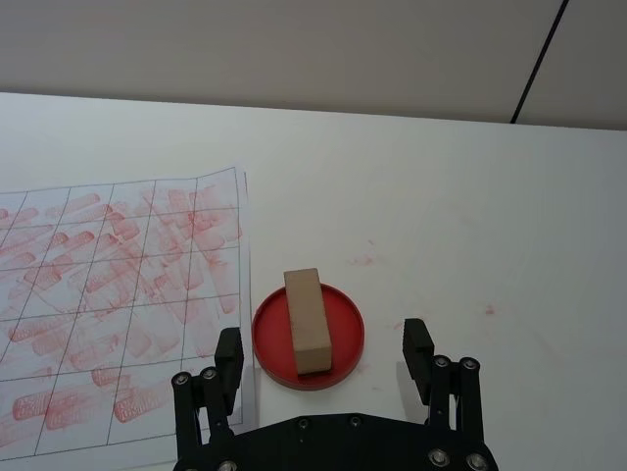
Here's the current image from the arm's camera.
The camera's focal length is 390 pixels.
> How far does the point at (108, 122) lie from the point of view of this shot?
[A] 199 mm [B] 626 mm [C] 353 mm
C
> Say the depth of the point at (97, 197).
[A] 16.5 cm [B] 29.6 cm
B
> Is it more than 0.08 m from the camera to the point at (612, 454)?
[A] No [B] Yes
B
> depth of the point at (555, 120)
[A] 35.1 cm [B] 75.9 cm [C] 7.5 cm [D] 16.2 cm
A
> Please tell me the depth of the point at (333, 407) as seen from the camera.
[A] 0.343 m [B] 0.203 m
B
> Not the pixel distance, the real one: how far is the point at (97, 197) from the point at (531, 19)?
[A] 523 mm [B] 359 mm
B
